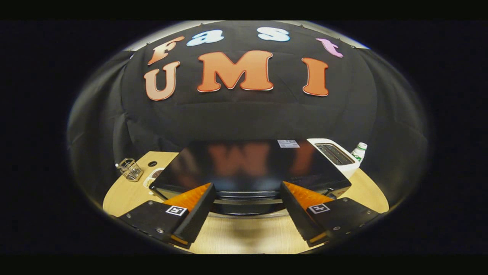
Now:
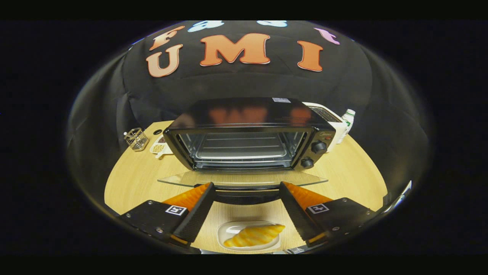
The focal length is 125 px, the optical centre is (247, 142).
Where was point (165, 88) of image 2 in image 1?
[162, 113]
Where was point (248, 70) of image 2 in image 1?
[249, 98]
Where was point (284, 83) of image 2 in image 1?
[288, 112]
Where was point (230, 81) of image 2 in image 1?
[230, 111]
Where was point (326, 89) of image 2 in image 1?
[332, 116]
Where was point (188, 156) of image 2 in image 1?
hidden
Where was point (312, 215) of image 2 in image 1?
on the gripper
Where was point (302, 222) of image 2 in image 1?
on the gripper
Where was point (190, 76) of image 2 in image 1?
[188, 104]
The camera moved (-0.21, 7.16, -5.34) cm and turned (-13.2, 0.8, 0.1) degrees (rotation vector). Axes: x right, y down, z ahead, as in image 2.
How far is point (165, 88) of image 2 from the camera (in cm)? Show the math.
Match in image 1: (162, 113)
Lens distortion: too large to triangulate
Depth ≈ 63.0 cm
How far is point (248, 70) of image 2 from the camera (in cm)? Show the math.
Match in image 1: (249, 98)
Lens distortion: too large to triangulate
Depth ≈ 58.5 cm
